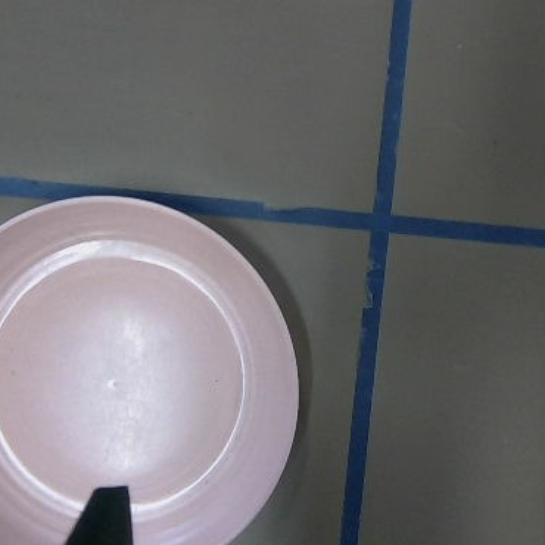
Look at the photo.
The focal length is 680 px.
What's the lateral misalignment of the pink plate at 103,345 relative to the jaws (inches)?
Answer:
Should be 4.5 in to the left.
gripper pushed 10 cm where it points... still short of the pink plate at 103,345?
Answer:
yes
